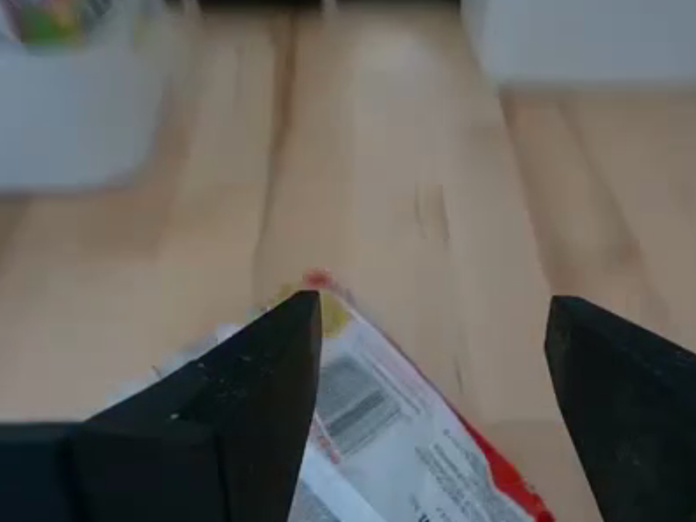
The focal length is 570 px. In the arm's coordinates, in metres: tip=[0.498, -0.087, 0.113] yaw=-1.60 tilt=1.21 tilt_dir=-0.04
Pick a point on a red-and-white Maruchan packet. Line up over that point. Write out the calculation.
Red-and-white Maruchan packet: pixel (387, 431)
Where the gripper would land: (418, 497)
Error right in the picture ≈ -0.010 m
Error up in the picture ≈ 0.020 m
Picture right, in the arm's axes = (cos(yaw), sin(yaw)) = (cos(-1.60), sin(-1.60)) = (-0.029, -1.000)
Picture up, in the arm's axes = (-sin(yaw), cos(yaw)) = (1.000, -0.029)
Move = error right × picture right + error up × picture up = -0.010 × (-0.029, -1.000) + 0.020 × (1.000, -0.029) = (0.020, 0.009) m
New position = tip + move = (0.498, -0.087) + (0.020, 0.009) = (0.518, -0.078) m
Distance to move = √(0.020² + 0.009²) = 0.022 m
Already lined up (within 0.02 m)? 0.022 ≥ 0.02, so no
